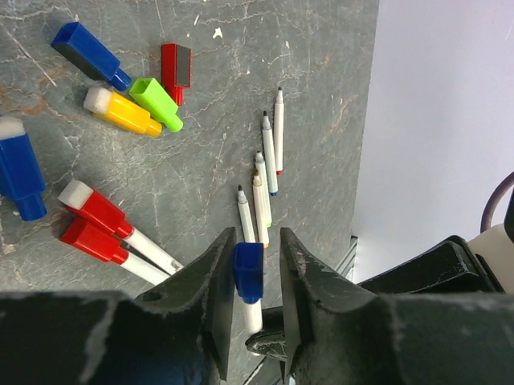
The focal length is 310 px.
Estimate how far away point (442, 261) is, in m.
0.166
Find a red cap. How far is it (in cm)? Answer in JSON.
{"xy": [83, 234], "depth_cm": 14.4}
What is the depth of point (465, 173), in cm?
62.9
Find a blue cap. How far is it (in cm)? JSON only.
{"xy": [249, 254], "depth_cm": 13.4}
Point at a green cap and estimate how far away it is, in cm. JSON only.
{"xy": [147, 91], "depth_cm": 16.1}
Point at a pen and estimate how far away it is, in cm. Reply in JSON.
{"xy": [267, 127], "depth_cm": 28.9}
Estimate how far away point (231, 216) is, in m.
0.273
